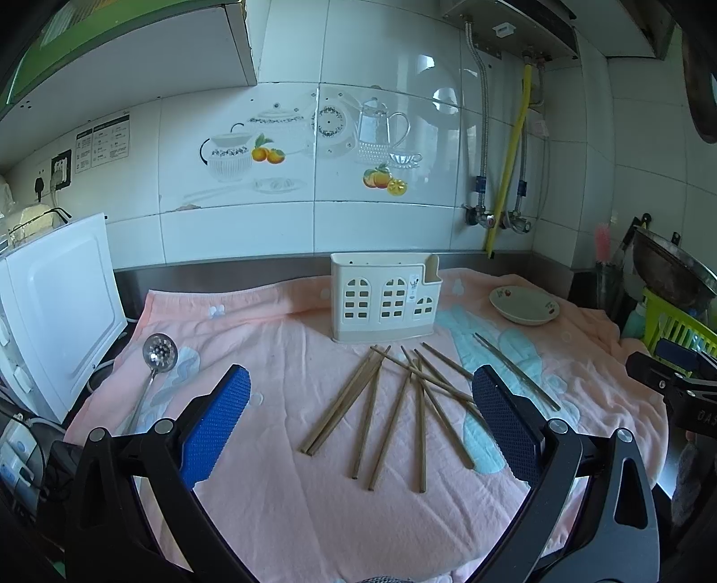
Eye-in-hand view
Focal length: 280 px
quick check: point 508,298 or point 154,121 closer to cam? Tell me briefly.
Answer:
point 154,121
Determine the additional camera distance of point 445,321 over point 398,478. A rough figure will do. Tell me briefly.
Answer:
Close to 32 cm.
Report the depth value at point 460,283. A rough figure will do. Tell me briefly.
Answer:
It's about 66 cm away.
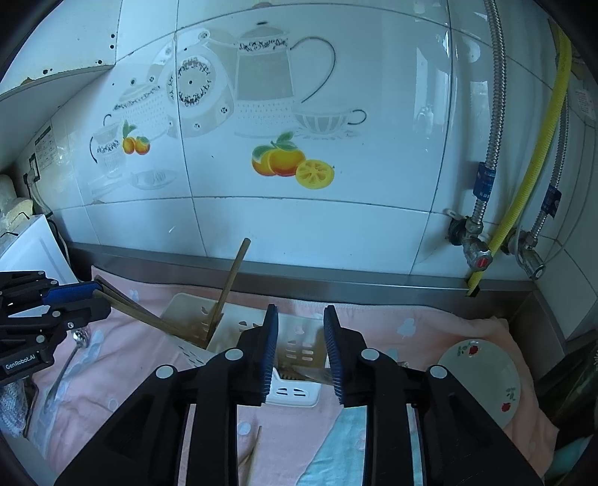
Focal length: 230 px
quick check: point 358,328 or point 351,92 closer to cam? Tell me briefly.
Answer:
point 351,92
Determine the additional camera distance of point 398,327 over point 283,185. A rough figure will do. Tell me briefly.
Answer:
Close to 7 cm.
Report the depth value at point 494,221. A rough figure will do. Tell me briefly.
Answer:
It's about 25 cm away.
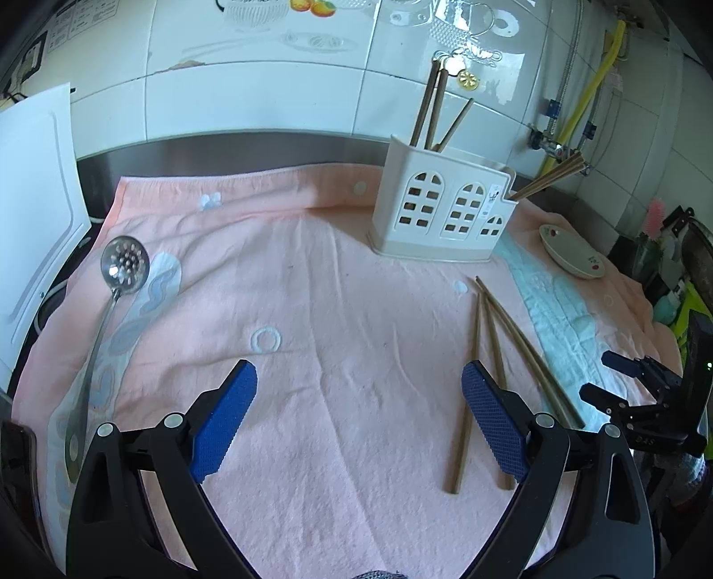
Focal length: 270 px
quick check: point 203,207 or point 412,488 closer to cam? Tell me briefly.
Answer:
point 412,488
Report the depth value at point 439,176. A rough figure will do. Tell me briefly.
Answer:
It's about 28 cm away.
